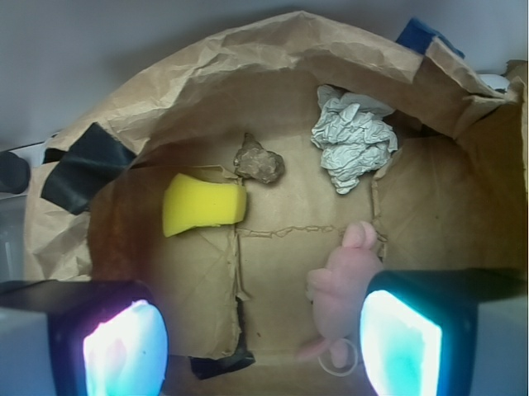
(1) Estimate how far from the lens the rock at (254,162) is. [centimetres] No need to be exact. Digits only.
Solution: 19
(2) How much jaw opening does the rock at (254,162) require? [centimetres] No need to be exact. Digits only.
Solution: 3
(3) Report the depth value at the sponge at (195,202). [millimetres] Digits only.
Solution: 183
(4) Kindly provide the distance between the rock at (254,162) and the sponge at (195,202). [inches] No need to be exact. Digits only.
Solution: 2
